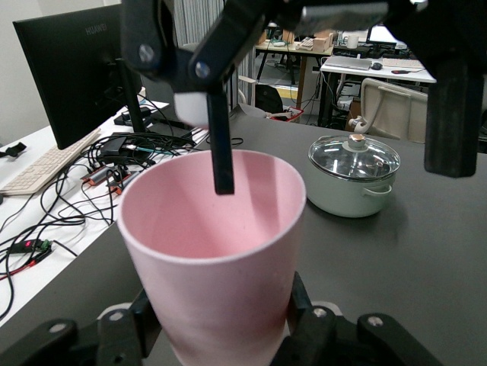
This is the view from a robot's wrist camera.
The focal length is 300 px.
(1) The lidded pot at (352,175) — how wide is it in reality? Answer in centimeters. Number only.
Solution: 22.2
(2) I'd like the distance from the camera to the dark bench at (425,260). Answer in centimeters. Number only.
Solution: 69.3
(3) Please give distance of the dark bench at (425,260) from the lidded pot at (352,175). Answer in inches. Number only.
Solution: 10.3
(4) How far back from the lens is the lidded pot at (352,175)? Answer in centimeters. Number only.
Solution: 72.5
